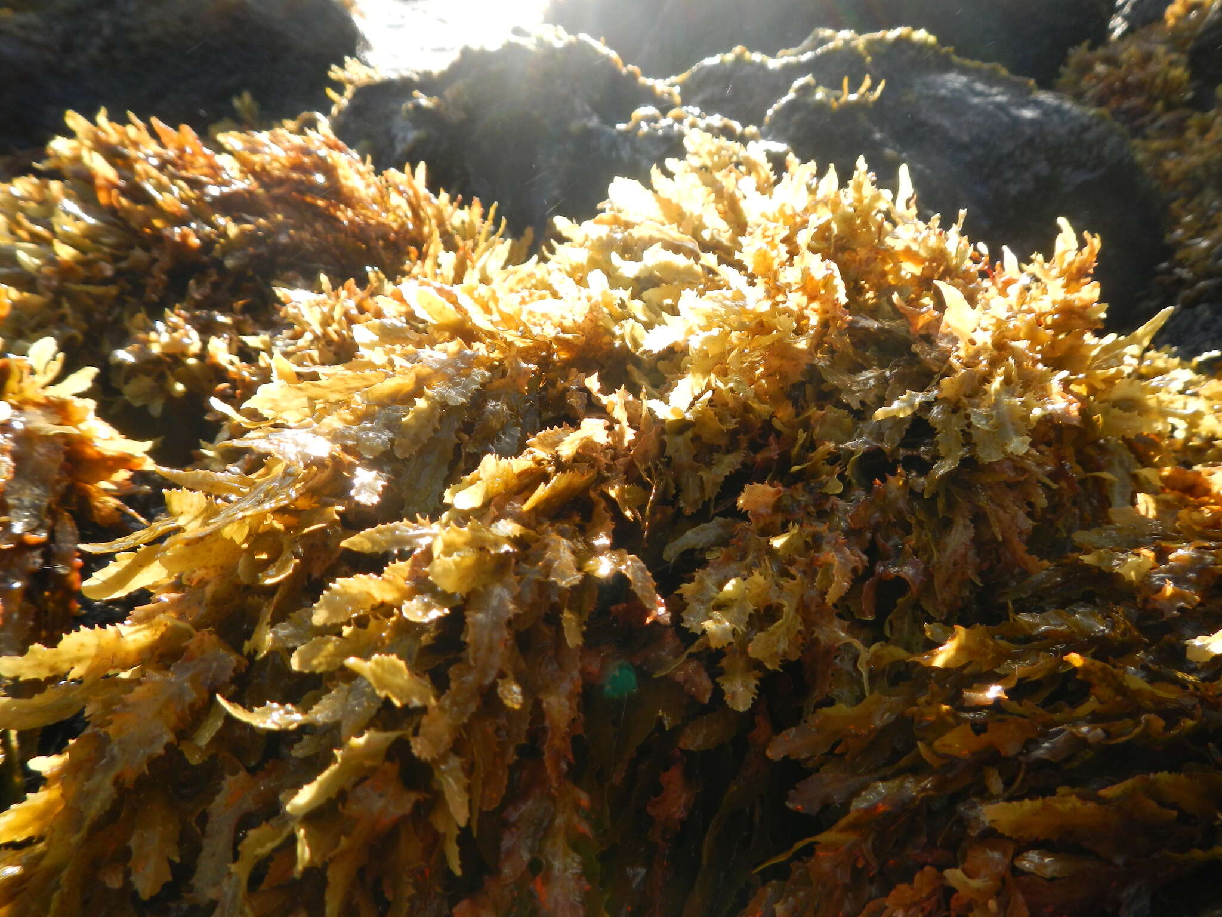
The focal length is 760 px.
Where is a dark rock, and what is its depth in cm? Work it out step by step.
Pixel: (953, 143)
Endpoints: (704, 62), (1162, 224)
Size in the image = sqrt((1162 - 704)^2 + (224 - 62)^2) = 486 px
True size: about 30.0 cm
Distance = focal length * true size / size in the image = 760 * 30.0 / 486 = 46.9 cm
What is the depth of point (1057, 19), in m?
0.633
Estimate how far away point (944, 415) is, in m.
0.243
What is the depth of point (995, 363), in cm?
24.7
